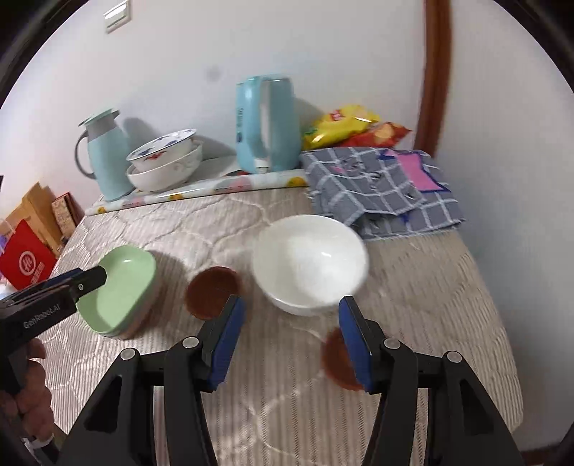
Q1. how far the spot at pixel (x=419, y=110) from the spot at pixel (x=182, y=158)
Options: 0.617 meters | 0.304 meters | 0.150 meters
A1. 0.617 meters

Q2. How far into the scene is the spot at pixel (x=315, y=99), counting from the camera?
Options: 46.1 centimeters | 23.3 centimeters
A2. 46.1 centimeters

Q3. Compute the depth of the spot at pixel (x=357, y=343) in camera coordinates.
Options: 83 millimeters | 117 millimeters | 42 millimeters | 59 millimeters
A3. 83 millimeters

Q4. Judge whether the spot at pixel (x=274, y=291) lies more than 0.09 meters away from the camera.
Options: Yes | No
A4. Yes

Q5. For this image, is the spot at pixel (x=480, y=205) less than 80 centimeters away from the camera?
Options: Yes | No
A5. Yes

